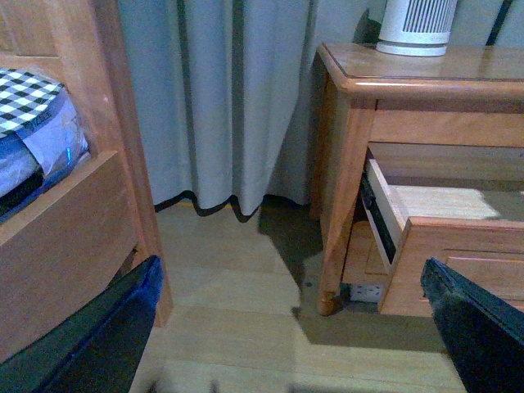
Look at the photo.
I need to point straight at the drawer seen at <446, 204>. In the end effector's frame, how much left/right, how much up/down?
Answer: 0.255 meters to the right, 0.166 meters down
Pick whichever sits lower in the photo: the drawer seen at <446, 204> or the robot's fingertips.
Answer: The robot's fingertips
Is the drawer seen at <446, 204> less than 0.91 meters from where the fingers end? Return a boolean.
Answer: True
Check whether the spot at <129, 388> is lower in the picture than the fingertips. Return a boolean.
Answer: True
